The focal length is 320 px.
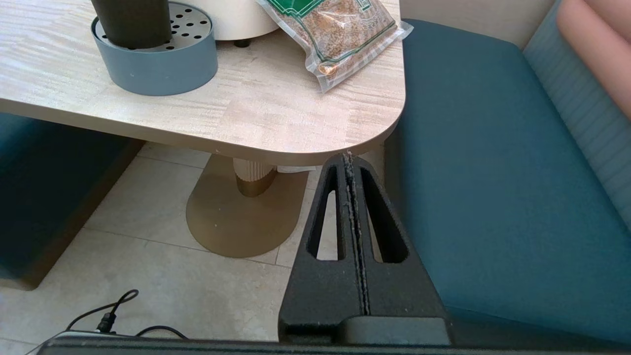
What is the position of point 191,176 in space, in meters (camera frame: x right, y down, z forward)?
(-0.443, -0.013, 1.106)

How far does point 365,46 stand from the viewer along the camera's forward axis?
1.293 feet

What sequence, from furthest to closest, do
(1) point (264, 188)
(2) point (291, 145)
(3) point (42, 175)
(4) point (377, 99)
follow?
(1) point (264, 188) > (3) point (42, 175) > (4) point (377, 99) > (2) point (291, 145)

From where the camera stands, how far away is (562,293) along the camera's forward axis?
572 millimetres

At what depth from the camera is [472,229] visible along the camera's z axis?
2.084 ft

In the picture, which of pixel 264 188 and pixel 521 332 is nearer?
pixel 521 332

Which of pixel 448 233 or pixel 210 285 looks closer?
pixel 448 233

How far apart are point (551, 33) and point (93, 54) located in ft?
4.304

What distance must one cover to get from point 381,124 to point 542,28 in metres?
1.158

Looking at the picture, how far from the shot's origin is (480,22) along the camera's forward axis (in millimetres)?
1183

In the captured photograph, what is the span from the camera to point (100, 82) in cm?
33.8

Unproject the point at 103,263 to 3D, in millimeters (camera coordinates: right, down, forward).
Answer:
(-611, 237, 891)

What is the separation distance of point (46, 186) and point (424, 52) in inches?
46.05

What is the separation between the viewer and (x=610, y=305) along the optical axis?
0.568 meters

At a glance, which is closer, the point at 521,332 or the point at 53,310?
the point at 521,332

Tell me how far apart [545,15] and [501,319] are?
1142mm

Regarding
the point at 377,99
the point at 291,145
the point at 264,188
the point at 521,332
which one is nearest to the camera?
the point at 291,145

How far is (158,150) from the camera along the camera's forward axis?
117.2 cm

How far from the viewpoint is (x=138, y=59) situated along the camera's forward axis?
0.301 meters

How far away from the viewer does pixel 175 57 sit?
12.30 inches

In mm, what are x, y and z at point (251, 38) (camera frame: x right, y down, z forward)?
(-91, -195, 429)

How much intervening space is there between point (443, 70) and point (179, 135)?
3.087 ft

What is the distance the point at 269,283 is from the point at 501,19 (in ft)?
4.095
